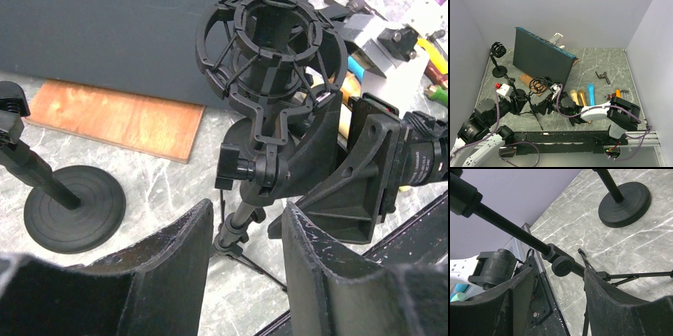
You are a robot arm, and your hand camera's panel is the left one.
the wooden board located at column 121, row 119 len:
223 millimeters.
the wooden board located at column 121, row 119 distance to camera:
419 millimeters.
